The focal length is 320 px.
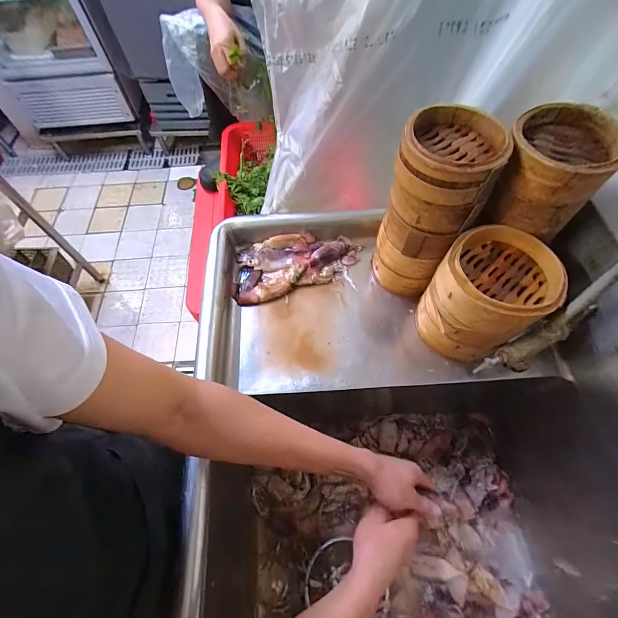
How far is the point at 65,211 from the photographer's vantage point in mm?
2094

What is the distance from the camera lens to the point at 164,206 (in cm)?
200.6

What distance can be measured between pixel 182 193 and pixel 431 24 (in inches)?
77.92

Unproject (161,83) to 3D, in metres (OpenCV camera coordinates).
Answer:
(-0.796, -1.217, 1.741)

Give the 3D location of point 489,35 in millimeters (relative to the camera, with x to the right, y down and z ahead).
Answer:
(266, -403, 476)

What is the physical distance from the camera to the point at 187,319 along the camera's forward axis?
5.263 ft

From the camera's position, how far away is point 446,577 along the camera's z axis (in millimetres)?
697

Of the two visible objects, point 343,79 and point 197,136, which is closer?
point 343,79

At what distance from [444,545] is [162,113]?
2478mm

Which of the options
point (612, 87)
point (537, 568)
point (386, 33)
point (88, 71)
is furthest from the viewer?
point (88, 71)

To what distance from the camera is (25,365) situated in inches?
7.57

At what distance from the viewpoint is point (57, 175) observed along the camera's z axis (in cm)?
222.9

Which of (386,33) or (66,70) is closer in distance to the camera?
(386,33)

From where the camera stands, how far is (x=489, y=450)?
30.34 inches

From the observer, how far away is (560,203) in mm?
447

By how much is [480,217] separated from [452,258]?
10.4cm

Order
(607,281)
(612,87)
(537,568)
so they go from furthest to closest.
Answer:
(537,568) > (612,87) > (607,281)

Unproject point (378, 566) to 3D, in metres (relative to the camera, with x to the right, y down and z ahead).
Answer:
(0.081, 0.302, 0.378)

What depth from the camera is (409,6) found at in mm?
459

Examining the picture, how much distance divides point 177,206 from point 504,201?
1938mm

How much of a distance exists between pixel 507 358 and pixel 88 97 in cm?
285.0

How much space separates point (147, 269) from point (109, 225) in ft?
1.84

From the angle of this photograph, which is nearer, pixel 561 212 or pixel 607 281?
pixel 607 281
